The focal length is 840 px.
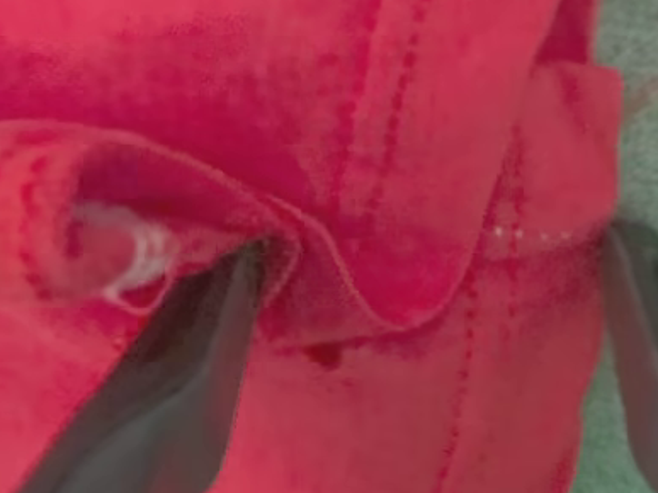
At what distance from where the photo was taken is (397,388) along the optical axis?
10.4 centimetres

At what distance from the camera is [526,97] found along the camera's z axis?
86 mm

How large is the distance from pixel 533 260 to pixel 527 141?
0.01 metres

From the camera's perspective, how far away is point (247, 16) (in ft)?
0.30

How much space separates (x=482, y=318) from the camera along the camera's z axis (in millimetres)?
96

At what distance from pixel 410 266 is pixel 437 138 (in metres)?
0.01

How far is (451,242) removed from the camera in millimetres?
92

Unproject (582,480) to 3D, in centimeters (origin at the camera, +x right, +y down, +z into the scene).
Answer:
(3.0, 2.8, 10.5)

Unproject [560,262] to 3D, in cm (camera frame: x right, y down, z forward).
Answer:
(2.5, 0.2, 9.2)

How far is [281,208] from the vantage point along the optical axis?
97 millimetres

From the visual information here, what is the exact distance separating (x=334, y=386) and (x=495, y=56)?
0.05m

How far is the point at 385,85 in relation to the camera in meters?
0.09

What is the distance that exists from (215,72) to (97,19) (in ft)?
0.06

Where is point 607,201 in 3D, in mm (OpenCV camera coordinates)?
(29, -4, 86)

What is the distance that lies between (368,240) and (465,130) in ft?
0.06

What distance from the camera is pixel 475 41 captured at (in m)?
0.08

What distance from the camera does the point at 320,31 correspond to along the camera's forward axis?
0.295ft
